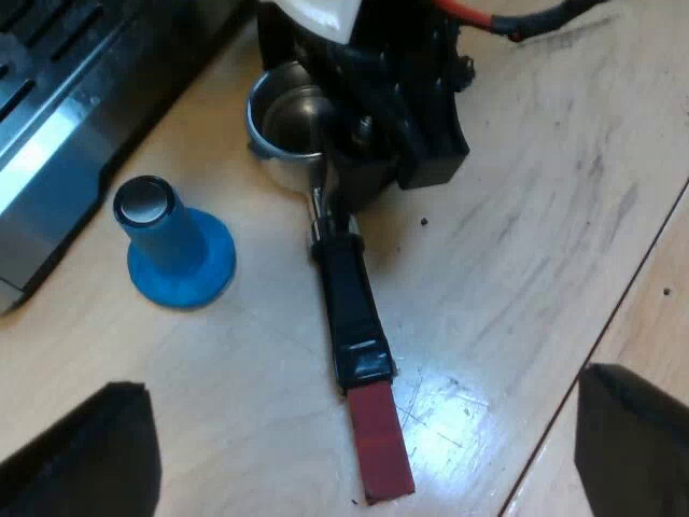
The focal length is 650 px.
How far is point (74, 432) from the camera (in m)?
0.095
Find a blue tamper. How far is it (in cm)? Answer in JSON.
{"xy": [172, 246], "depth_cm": 27.4}
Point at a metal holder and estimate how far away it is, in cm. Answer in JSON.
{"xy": [289, 117], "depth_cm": 32.9}
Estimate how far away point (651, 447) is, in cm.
9.4
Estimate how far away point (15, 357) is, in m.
0.309
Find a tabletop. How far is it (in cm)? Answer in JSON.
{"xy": [615, 312], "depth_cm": 31.3}
